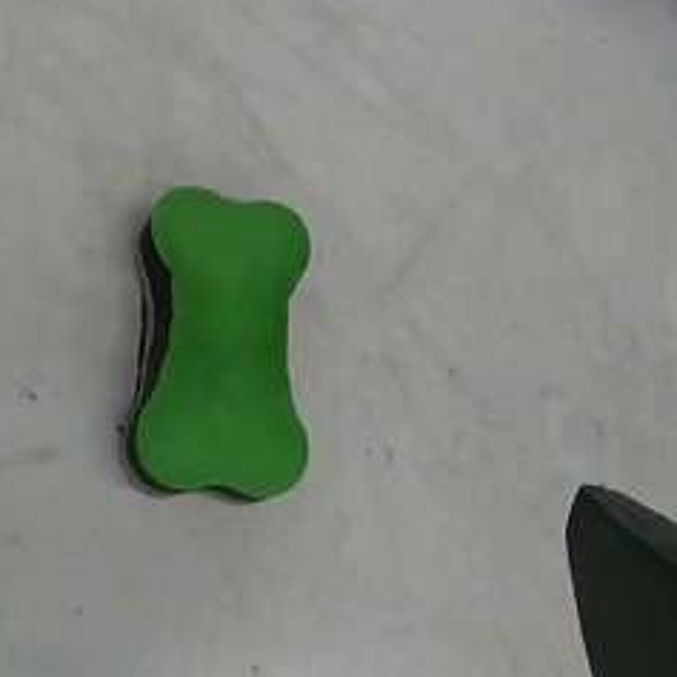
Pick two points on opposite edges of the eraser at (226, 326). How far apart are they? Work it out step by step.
True size ~ 6.9 cm
Opposite edges: (212, 492), (238, 202)
Apparent size = sqrt((238 - 212)**2 + (492 - 202)**2) = 291 px
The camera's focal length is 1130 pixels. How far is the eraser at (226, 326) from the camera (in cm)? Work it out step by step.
Distance = focal length * true size / apparent size = 1130 * 6.9 / 291 = 26.8 cm
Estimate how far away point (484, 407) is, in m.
0.293
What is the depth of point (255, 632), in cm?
25.8
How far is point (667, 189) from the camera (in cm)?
33.4
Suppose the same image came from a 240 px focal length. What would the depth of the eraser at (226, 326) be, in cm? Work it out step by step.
Distance = focal length * true size / apparent size = 240 * 6.9 / 291 = 5.7 cm
